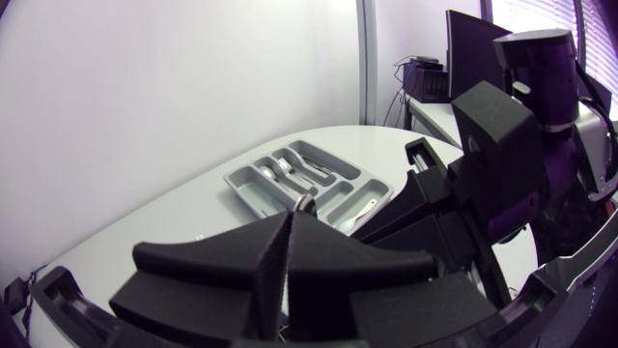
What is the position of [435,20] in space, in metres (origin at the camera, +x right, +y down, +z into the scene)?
(1.084, -1.091, 1.241)

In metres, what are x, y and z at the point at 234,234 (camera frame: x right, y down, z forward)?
(-0.022, 0.026, 0.069)

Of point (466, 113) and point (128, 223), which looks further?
point (128, 223)

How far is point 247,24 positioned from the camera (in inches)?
24.76

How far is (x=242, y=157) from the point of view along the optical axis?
764 mm

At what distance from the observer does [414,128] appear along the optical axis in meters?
1.377

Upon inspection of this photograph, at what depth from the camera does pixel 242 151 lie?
2.649 feet

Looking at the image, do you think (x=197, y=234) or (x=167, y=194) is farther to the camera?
(x=167, y=194)

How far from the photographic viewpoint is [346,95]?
3.643 feet

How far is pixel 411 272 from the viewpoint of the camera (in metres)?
0.036

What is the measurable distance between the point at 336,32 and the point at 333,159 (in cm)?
66.8

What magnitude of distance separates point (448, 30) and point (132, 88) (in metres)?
1.264

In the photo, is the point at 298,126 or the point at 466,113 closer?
the point at 466,113

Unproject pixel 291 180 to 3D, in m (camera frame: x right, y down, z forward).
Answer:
(-0.024, 0.061, 0.587)

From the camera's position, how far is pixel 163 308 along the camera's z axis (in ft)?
0.088

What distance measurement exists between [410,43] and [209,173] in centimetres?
160.7

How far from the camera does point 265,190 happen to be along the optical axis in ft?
1.928

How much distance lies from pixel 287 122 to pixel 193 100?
1.345 feet

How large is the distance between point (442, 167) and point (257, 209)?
0.401 m

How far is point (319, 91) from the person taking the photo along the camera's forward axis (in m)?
0.972

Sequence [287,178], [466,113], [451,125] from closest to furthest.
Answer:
[466,113]
[287,178]
[451,125]

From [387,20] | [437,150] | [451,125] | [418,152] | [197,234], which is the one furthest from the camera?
[387,20]

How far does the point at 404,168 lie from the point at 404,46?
1.157 metres
